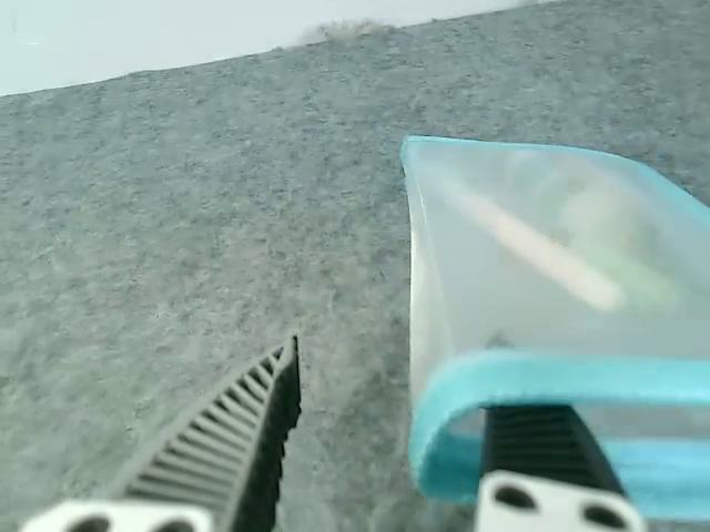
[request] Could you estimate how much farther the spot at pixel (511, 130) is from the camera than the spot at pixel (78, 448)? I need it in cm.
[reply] 10.7
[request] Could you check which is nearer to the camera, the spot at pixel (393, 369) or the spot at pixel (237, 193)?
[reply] spot at pixel (393, 369)
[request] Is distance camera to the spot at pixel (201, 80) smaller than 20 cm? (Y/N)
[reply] N.
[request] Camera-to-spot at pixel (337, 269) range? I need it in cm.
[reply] 25.7
